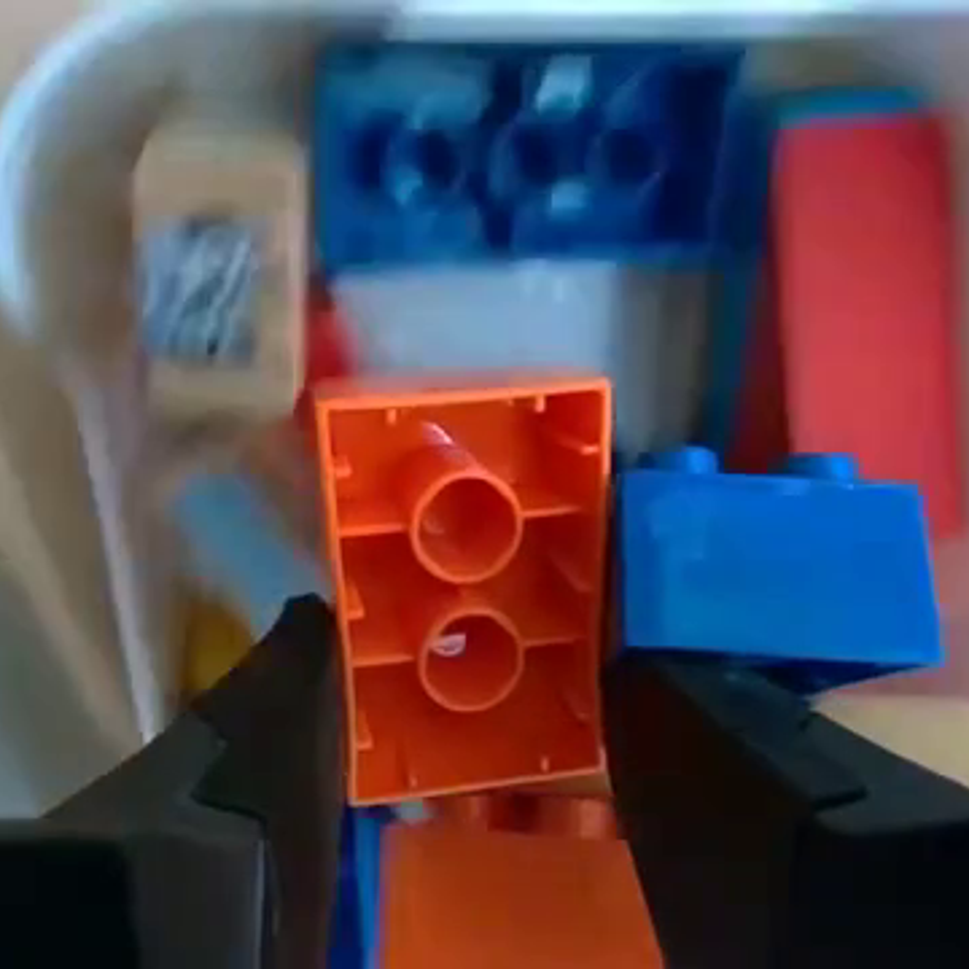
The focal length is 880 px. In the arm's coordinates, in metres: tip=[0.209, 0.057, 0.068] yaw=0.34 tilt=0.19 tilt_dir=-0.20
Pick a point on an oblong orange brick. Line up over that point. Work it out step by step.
Oblong orange brick: at (467, 590)
Spot straight below the gripper: (479, 639)
Error right in the image ≈ -0.003 m
Error up in the image ≈ 0.010 m
Image right, in the arm's axes = (cos(yaw), sin(yaw)) = (cos(0.34), sin(0.34)) = (0.943, 0.333)
Image up, in the arm's axes = (-sin(yaw), cos(yaw)) = (-0.333, 0.943)
Move = error right · image right + error up · image up = -0.003 · (0.943, 0.333) + 0.010 · (-0.333, 0.943) = (-0.006, 0.008) m
Target = tip + move = (0.209, 0.057) + (-0.006, 0.008) = (0.203, 0.065) m
Length of the move = √((-0.006)² + 0.008²) = 0.010 m
Lined up to begin with (within 0.02 m)? 0.010 < 0.02, so yes
